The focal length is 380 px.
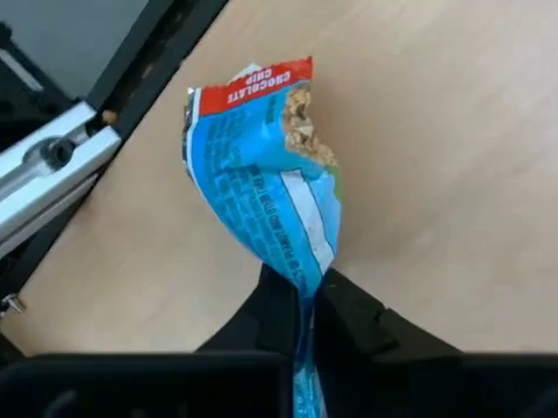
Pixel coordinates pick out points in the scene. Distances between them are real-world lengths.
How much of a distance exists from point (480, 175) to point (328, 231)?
5.0 cm

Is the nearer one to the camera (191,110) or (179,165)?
(191,110)

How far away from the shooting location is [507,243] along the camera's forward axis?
11.0 centimetres

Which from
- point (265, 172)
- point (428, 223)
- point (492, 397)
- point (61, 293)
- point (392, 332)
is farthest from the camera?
point (61, 293)

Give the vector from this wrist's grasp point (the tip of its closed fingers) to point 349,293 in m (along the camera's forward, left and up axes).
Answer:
(-0.028, -0.009, 0.001)

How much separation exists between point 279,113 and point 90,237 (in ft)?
0.318

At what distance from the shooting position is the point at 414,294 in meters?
0.119

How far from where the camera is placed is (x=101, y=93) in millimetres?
124

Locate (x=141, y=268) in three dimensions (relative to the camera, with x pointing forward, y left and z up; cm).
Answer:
(13.8, 5.2, -2.2)

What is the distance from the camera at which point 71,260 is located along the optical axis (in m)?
0.144

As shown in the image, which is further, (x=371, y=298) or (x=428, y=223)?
(x=428, y=223)

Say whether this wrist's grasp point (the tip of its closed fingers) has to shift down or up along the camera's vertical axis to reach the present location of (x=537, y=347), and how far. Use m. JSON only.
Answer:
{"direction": "down", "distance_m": 0.023}

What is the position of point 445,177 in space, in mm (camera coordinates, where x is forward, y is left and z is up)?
(109, -47, 9)

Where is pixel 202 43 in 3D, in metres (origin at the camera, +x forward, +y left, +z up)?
(0.114, 0.023, 0.051)

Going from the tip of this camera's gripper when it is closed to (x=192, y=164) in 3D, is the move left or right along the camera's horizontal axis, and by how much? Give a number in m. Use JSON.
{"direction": "left", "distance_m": 0.026}

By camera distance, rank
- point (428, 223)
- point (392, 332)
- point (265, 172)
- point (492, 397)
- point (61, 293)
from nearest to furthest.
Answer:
point (492, 397), point (392, 332), point (265, 172), point (428, 223), point (61, 293)

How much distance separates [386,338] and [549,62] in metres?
0.085

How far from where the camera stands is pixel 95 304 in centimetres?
14.7

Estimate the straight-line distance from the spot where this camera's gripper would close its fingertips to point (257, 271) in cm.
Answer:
2.4

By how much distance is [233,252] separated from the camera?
12.9cm

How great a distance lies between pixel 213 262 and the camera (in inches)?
5.18

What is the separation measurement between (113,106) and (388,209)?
0.097m

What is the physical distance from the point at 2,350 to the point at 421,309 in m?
0.173

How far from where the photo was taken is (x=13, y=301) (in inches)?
6.01

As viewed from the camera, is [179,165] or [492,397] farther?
[179,165]

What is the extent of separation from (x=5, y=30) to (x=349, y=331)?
1.263 ft

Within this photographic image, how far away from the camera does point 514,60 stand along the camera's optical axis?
0.099m
